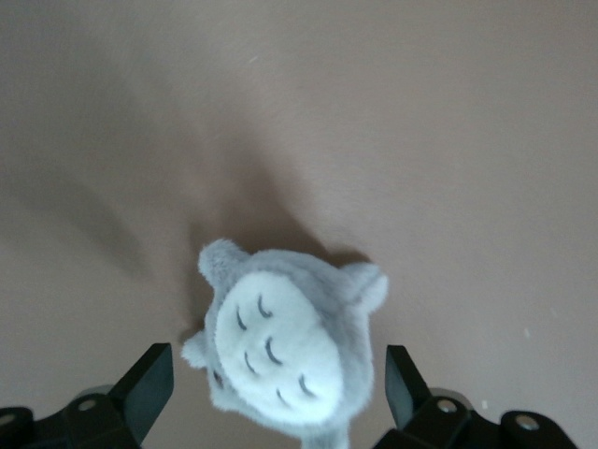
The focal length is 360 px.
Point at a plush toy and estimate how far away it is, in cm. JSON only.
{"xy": [283, 348], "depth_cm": 15.7}
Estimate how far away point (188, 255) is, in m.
0.199
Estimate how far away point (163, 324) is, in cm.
21.0
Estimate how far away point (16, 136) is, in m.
0.164
